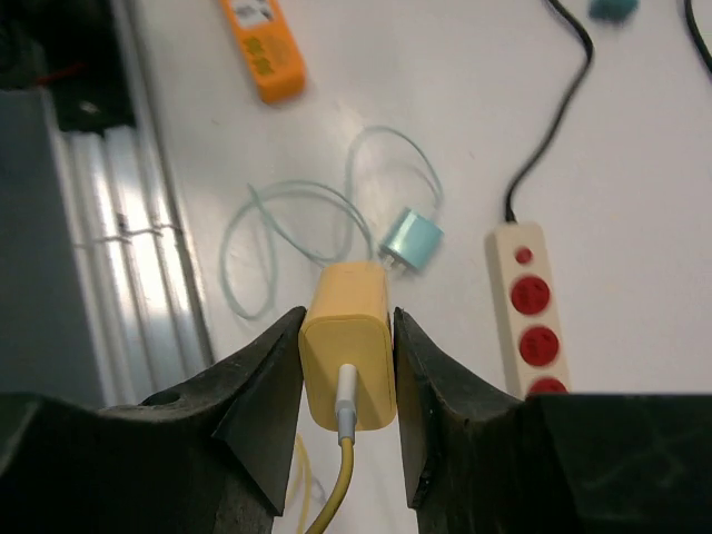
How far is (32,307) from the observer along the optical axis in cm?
39.3

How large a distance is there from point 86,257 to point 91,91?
159mm

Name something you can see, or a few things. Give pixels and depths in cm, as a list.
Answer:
- yellow plug (347,357): 12.6 cm
- table (622,134): 44.7 cm
- teal charger (411,239): 39.4 cm
- cream power strip (532,323): 38.5 cm

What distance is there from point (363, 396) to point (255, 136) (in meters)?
0.36

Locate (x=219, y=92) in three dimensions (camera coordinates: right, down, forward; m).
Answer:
(-0.145, -0.172, 0.433)

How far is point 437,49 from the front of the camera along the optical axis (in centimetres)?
45.2

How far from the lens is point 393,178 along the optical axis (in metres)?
0.43

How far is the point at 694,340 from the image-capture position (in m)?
0.42

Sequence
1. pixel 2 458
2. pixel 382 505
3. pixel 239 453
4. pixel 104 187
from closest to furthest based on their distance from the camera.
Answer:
pixel 2 458
pixel 239 453
pixel 382 505
pixel 104 187

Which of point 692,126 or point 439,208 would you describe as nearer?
point 439,208

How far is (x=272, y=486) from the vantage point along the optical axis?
9.7 centimetres

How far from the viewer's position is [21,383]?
1.256 ft

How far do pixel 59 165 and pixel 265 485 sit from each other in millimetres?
442

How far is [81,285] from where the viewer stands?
1.305 feet

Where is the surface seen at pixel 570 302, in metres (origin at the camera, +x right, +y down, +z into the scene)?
(0.198, 0.036, 0.418)

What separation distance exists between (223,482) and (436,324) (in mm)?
353

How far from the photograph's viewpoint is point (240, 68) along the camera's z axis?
43.8 centimetres
